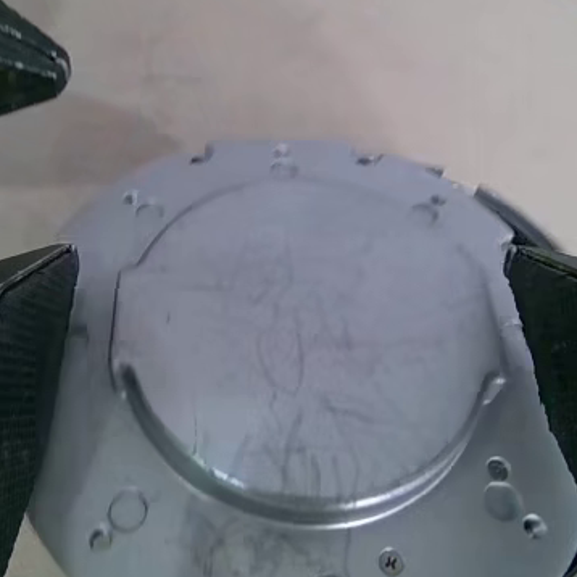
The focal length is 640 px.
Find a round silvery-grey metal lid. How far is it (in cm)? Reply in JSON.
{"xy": [300, 408], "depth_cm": 8.5}
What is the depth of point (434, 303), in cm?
9.6
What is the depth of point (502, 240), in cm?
10.7
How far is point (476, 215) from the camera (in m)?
0.110
